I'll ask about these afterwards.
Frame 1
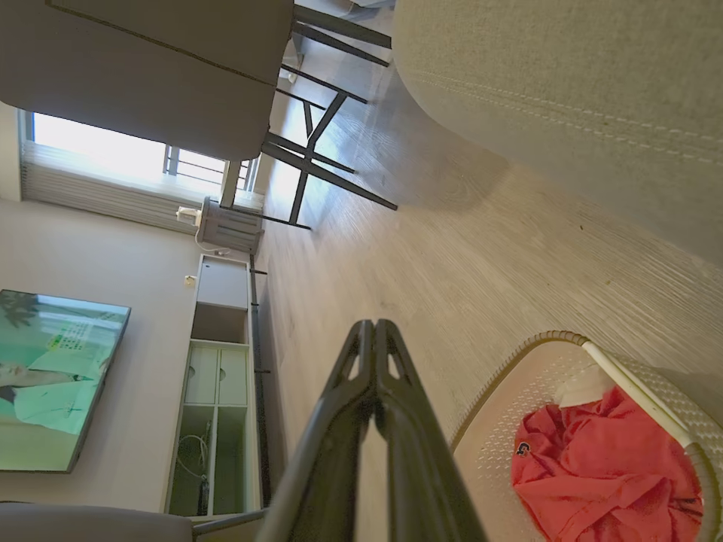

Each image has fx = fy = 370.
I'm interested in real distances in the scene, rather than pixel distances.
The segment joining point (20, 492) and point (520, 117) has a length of 2.29 m.
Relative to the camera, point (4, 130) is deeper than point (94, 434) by 1.11 m.
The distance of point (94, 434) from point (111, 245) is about 1.93 m.
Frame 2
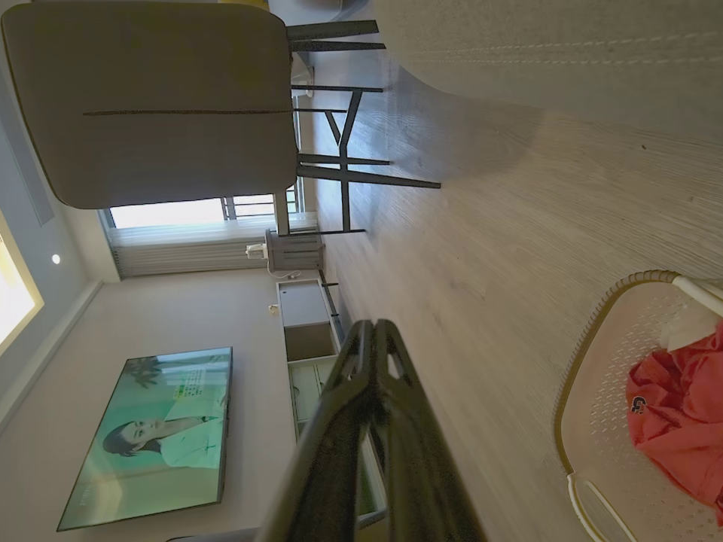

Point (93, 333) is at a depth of 3.10 m.
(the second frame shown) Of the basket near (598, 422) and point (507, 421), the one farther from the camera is point (507, 421).
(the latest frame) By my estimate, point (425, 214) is 1.20 m from the camera.
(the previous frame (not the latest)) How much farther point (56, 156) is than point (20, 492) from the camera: 1.76 m.
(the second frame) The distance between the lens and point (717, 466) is 0.33 m.
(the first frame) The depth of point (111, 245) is 3.25 m.
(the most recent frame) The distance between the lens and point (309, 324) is 2.55 m.
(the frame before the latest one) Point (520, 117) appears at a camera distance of 0.26 m.
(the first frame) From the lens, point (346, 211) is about 1.52 m away.
